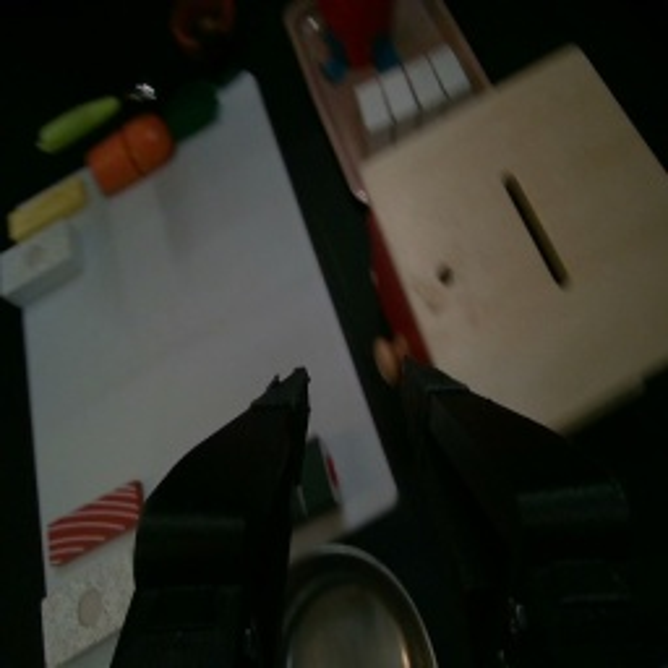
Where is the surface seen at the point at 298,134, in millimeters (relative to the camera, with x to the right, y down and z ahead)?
(-36, -144, 397)

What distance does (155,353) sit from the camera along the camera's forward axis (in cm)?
34.7

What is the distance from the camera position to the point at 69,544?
306 millimetres

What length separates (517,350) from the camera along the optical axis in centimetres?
19.7

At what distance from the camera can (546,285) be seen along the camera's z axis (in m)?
0.204

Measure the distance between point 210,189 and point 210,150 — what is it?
3.7 cm

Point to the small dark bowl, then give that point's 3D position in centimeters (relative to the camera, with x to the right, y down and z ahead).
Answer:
(343, 617), at (0.5, 13.8, 26.4)

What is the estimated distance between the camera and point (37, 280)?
14.69 inches

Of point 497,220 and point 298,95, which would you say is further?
point 298,95

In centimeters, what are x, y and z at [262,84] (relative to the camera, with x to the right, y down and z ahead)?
(-7.7, -19.3, 42.5)

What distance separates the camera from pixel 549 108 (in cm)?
23.5

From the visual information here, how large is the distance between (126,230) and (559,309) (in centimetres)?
36.9

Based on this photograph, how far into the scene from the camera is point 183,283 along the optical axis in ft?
1.187

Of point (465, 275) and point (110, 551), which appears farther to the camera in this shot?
point (110, 551)

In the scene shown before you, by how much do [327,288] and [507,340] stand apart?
6.77 inches

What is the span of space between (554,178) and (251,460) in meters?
0.208

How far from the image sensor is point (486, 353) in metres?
0.198

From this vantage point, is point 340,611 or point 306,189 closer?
point 340,611
